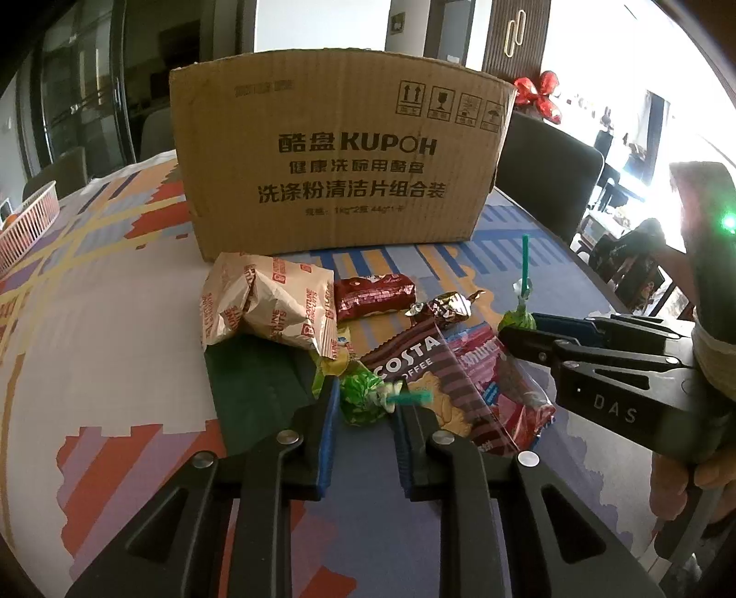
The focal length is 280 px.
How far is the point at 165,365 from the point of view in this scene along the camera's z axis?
0.14 meters

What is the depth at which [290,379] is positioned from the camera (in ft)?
0.44

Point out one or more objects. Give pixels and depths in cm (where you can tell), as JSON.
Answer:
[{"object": "beige biscuit pack", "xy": [267, 304], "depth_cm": 12.9}, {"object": "red bar", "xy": [373, 295], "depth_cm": 16.8}, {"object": "patterned table", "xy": [115, 322]}, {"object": "Costa pack", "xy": [414, 364], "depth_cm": 13.9}, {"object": "dark green pack", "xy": [258, 387], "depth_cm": 12.9}, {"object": "pink basket", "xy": [28, 221]}]

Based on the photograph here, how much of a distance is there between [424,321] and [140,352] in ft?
0.60

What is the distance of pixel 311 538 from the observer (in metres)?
0.09

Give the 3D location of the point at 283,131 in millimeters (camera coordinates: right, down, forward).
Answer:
(-48, -106, 136)

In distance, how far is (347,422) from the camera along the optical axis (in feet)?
0.43

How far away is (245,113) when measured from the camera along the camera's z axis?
0.394ft

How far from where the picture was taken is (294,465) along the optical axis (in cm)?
6.7

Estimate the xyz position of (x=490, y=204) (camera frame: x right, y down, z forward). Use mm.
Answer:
(161, -139, 319)

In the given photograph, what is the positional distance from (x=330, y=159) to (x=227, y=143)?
2.58 inches

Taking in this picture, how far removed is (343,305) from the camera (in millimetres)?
163

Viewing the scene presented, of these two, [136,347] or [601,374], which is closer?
[601,374]

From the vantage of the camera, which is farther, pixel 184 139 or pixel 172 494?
pixel 184 139

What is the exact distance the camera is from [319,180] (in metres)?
0.17

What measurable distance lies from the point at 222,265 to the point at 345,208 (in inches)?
3.65

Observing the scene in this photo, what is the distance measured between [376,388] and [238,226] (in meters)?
0.14

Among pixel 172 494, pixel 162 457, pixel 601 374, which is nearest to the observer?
pixel 172 494
